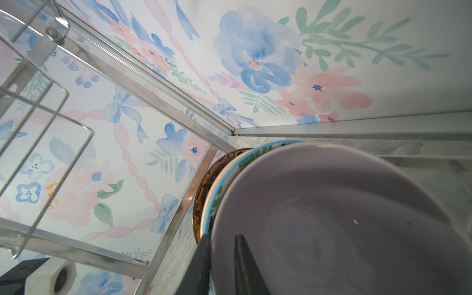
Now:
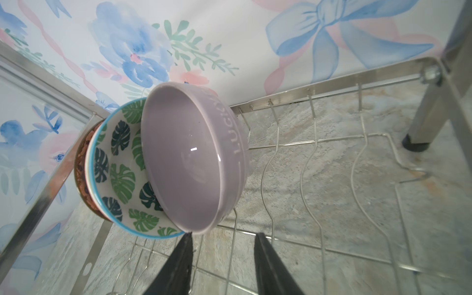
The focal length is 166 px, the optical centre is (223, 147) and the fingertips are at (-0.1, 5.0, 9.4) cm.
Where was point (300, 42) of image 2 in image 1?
out of view
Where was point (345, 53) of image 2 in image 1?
out of view
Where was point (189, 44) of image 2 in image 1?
[334, 33]
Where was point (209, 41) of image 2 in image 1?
[379, 20]
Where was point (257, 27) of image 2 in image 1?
out of view
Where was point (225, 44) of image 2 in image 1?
[417, 16]
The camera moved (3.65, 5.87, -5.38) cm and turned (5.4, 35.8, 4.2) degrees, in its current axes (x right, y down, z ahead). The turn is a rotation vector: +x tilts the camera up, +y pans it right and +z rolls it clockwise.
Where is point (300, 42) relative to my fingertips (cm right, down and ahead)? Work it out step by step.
In image 1: out of view, so can't triangulate
Depth ≈ 21.2 cm
Right of the camera ≈ 9.9 cm
Down from the camera ≈ -12.6 cm
Offset = (right, down, depth) - fingertips = (9.9, -12.6, 21.2) - (-0.1, 5.0, 9.4) = (10.0, -17.6, 11.8) cm
Between the fingers? no
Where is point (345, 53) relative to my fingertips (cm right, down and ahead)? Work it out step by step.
In image 1: out of view, so can't triangulate
Depth ≈ 20.9 cm
Right of the camera ≈ 15.5 cm
Down from the camera ≈ -11.1 cm
Offset = (right, down, depth) - fingertips = (15.5, -11.1, 20.9) - (-0.1, 5.0, 9.4) = (15.6, -16.1, 11.5) cm
Between the fingers? no
